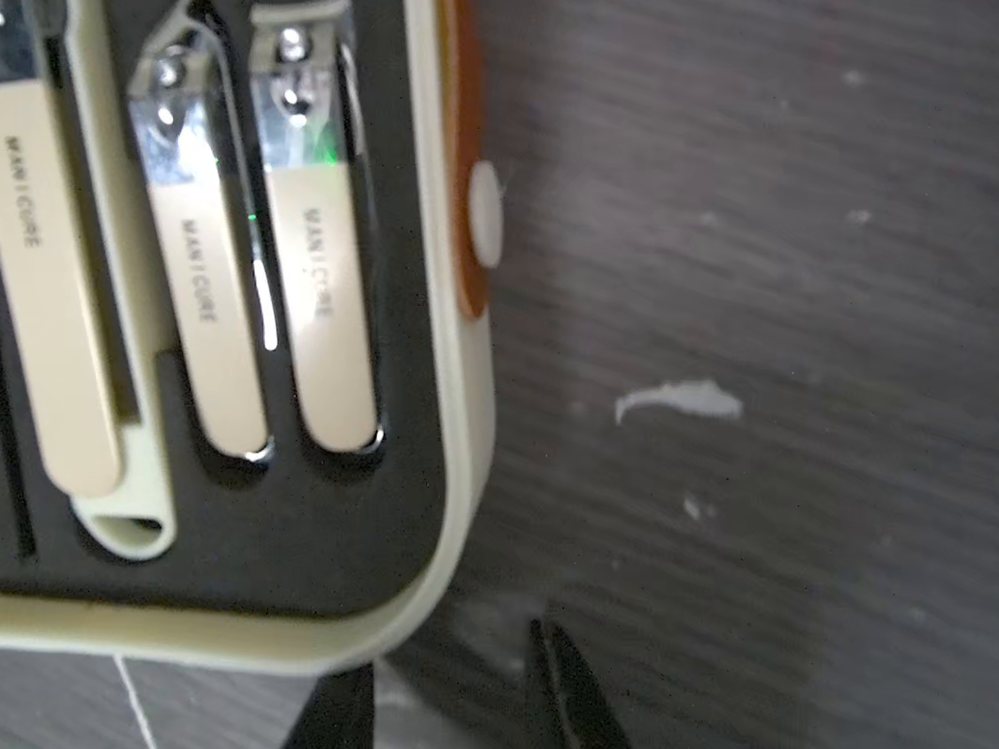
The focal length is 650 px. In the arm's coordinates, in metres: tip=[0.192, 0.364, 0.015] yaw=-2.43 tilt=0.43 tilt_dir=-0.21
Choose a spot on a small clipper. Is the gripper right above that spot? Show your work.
Small clipper: at (179, 95)
Spot straight below the gripper: (485, 642)
Error right in the picture ~ -0.032 m
Error up in the picture ~ 0.072 m
Picture right, in the arm's axes = (cos(yaw), sin(yaw)) = (cos(-2.43), sin(-2.43)) = (-0.757, -0.653)
Picture up, in the arm's axes = (-sin(yaw), cos(yaw)) = (0.653, -0.757)
Move = error right * picture right + error up * picture up = -0.032 * (-0.757, -0.653) + 0.072 * (0.653, -0.757) = (0.071, -0.034) m
New position = tip + move = (0.192, 0.364) + (0.071, -0.034) = (0.263, 0.330) m
Distance to move = sqrt(0.071**2 + (-0.034)**2) = 0.079 m
Lined up (within 0.02 m)? 0.079 >= 0.02, so no
